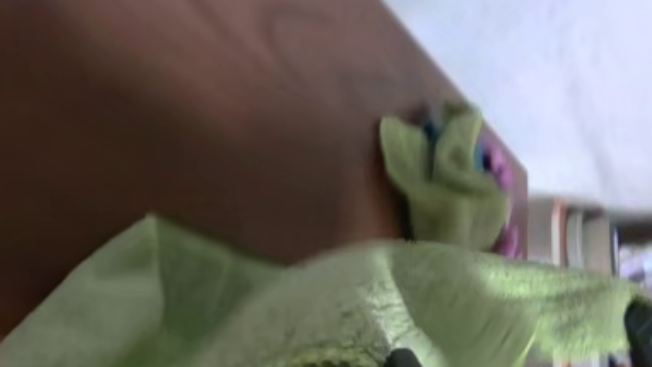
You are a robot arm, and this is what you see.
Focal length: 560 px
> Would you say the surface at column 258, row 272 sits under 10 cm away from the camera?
No.
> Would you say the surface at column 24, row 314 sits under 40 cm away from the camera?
Yes.
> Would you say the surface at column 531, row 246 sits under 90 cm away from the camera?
No.
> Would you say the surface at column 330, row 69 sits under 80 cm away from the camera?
Yes.
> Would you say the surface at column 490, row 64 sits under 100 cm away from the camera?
Yes.
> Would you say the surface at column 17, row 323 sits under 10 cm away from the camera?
No.
